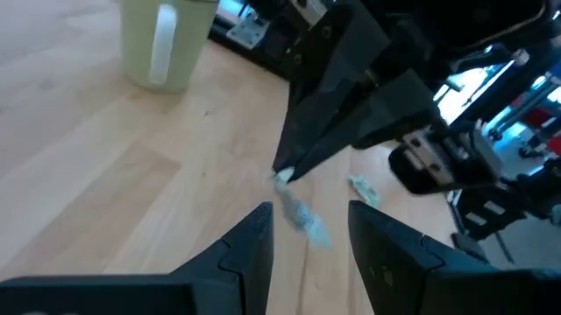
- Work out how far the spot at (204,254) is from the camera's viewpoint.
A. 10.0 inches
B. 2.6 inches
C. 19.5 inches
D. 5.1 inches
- B. 2.6 inches
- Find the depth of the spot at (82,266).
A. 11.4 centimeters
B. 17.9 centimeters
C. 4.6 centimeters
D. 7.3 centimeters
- B. 17.9 centimeters
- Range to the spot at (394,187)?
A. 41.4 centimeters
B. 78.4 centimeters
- A. 41.4 centimeters
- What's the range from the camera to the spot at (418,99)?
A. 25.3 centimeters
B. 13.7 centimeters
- B. 13.7 centimeters
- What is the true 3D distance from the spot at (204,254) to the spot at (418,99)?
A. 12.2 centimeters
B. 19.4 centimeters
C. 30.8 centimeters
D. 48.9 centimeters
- A. 12.2 centimeters
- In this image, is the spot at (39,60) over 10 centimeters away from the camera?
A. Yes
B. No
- A. Yes
